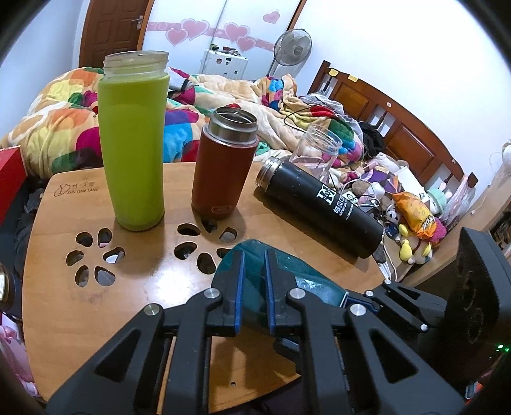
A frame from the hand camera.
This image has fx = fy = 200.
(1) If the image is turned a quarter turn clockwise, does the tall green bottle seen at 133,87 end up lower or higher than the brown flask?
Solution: higher
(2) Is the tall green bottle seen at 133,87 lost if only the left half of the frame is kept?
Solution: no
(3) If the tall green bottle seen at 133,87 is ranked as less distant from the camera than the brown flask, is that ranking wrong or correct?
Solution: correct
